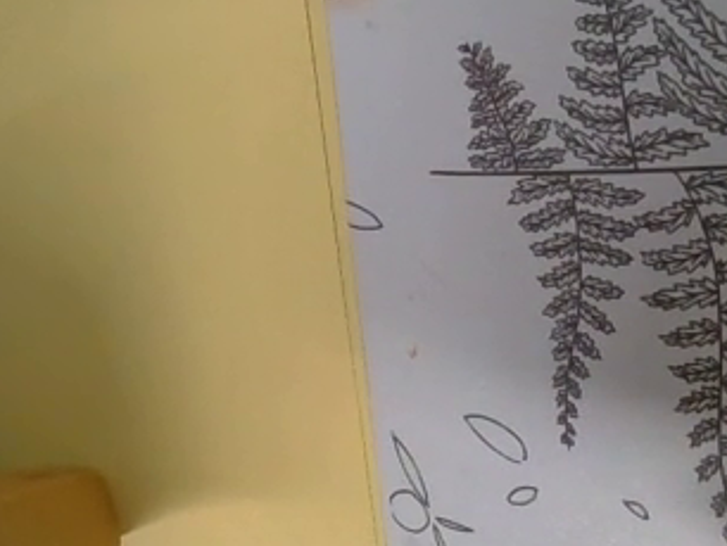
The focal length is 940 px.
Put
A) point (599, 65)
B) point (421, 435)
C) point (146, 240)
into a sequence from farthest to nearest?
1. point (146, 240)
2. point (421, 435)
3. point (599, 65)

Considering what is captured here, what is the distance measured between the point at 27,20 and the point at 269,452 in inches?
3.29

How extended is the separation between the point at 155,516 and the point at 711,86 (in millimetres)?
122

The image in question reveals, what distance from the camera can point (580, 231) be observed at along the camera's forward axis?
0.10m

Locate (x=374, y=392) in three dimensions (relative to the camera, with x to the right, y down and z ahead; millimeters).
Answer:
(2, 17, 132)

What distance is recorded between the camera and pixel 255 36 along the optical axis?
0.13m

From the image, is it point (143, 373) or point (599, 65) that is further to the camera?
point (143, 373)

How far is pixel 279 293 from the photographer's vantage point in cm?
14.0

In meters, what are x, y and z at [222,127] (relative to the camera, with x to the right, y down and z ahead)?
(-0.020, -0.021, 0.141)

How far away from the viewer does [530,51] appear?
0.343 feet

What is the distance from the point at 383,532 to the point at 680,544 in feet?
0.15

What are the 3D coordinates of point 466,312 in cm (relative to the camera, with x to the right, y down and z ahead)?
(1.3, 0.5, 11.8)

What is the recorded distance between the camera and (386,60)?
11.9 centimetres

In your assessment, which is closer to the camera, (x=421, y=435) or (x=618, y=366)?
(x=618, y=366)

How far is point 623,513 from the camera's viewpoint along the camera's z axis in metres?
0.11

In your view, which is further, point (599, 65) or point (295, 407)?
point (295, 407)

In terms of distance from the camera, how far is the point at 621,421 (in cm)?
10.6

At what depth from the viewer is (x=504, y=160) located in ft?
0.36

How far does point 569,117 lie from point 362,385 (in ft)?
0.17

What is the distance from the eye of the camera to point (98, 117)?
0.16 metres

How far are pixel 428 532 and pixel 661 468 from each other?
3.9 centimetres

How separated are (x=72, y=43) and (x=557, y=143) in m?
0.09

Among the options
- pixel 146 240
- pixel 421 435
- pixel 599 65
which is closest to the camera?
pixel 599 65
